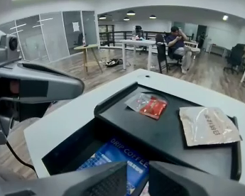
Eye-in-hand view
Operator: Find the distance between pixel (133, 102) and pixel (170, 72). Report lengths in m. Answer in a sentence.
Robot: The segment joining pixel (133, 102) and pixel (170, 72) has a length of 2.66 meters.
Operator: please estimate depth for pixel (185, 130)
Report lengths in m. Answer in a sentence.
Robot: The z-distance from the camera to pixel (185, 130) is 0.13 meters.
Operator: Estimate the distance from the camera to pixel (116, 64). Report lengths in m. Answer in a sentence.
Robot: The distance from the camera to pixel (116, 64) comes out to 3.12 meters.
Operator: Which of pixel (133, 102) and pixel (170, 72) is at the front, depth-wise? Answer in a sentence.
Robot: Between pixel (170, 72) and pixel (133, 102), the nearer to the camera turns out to be pixel (133, 102).
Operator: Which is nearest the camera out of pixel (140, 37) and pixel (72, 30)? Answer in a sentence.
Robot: For pixel (140, 37) versus pixel (72, 30), closer to the camera is pixel (140, 37).
